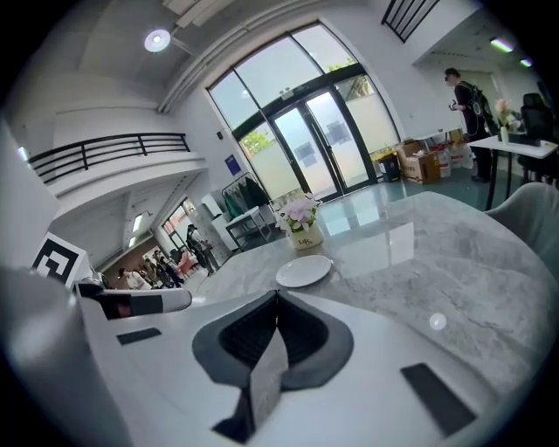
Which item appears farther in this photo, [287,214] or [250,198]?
[250,198]

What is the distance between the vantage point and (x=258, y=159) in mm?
3064

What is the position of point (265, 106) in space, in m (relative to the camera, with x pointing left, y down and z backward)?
(0.328, -2.743, -2.446)

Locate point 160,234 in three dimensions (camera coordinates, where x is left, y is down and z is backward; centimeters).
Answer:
(534.3, 41.3, -468.8)

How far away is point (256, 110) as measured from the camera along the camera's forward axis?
8.317 ft

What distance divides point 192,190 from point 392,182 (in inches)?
205.37

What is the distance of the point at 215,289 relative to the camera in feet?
1.78

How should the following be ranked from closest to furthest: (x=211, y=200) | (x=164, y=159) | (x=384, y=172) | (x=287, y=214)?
(x=287, y=214)
(x=164, y=159)
(x=384, y=172)
(x=211, y=200)

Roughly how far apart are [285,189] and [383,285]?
3146mm

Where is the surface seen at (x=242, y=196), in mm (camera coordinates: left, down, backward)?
(892, -669, -3015)

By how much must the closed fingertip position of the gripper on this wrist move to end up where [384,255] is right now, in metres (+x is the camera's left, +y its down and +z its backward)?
(-0.265, 0.022, -0.166)

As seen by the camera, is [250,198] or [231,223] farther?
[250,198]

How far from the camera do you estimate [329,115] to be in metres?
2.29

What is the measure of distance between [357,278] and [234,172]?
10.902 feet

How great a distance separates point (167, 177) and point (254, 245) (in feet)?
7.67

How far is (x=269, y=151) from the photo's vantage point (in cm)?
292.9

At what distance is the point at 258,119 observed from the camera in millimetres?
2612

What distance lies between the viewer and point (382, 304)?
0.606ft

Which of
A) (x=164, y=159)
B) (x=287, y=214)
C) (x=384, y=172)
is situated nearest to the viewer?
(x=287, y=214)

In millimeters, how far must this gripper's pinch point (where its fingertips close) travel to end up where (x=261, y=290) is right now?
336

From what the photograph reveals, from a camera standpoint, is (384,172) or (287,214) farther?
(384,172)

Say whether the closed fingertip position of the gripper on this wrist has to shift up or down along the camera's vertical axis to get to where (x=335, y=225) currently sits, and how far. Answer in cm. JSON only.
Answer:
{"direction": "up", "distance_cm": 5.1}

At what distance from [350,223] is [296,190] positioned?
2800 millimetres

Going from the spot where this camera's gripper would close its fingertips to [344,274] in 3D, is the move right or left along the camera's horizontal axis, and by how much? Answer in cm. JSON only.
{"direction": "right", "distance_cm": 16.7}

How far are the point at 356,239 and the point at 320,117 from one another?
10.430 feet

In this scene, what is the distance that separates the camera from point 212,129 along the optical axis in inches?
103.66

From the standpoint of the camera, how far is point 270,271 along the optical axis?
0.48 meters
